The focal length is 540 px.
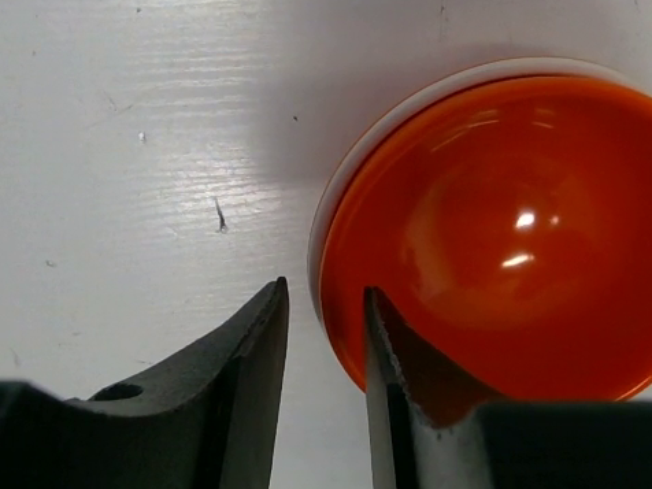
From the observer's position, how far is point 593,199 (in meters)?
0.164

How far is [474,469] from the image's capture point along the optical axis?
0.033m

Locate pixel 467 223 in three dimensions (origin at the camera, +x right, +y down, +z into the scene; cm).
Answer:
(4.6, -0.7, 17.3)

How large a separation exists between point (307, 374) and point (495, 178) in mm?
121

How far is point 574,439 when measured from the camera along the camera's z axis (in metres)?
0.032

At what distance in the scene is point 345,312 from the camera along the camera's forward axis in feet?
0.488

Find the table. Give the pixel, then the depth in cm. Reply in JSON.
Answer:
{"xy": [74, 104], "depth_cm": 18.1}

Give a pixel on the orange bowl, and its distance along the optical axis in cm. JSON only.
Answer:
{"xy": [526, 229], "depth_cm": 17.4}

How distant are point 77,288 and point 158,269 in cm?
3.4

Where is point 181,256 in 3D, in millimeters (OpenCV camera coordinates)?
(-55, 5, 209)

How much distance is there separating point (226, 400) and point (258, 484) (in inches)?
1.46

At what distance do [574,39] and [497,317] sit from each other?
9.7 cm

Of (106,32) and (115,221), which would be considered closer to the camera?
(106,32)

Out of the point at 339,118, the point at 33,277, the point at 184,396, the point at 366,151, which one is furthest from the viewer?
the point at 33,277

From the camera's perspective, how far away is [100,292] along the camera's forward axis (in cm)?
21.5

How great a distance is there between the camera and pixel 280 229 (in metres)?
0.204

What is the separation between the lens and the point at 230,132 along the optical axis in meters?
0.187

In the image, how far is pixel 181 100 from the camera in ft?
0.596

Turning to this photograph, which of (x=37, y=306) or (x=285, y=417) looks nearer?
(x=37, y=306)
